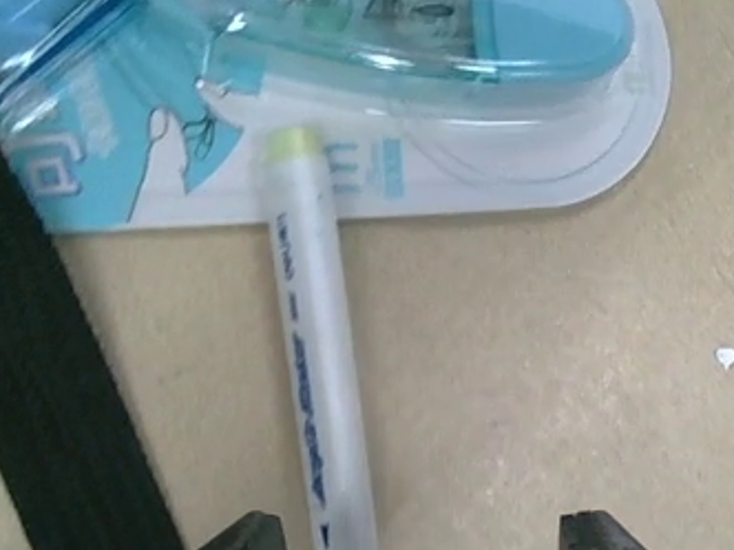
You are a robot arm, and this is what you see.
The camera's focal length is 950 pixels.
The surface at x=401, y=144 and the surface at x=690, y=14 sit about 8.1cm from each other.
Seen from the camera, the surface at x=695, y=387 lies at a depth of 21.2cm.
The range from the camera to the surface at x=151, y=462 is 18.8cm.
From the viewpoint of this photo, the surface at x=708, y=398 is 21.3cm away.
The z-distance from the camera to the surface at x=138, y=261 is 19.3cm.
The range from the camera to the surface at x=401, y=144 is 20.3cm.
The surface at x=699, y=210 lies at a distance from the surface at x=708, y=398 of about 4.4cm.
